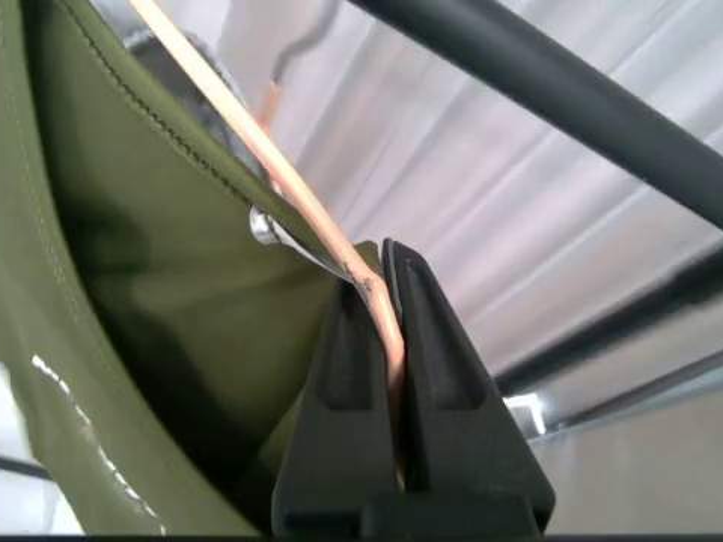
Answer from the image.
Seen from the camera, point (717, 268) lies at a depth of 262 millimeters.
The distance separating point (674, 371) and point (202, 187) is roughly 1516 millimeters.
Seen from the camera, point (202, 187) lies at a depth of 181 millimeters.
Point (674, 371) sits 1353 millimeters from the camera.
